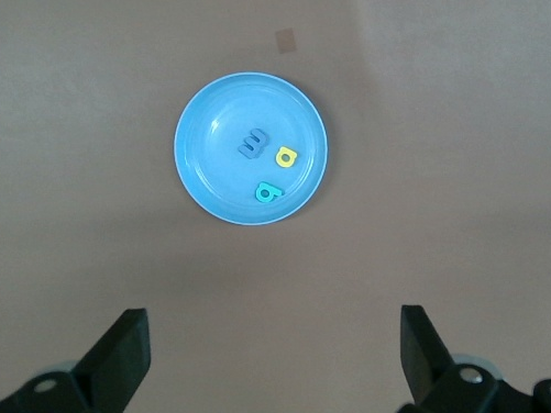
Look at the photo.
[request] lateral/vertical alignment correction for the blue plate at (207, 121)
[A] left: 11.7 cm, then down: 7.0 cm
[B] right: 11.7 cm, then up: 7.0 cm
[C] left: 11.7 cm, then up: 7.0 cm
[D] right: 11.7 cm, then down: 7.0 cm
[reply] C
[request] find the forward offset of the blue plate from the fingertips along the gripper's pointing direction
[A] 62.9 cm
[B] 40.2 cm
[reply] B
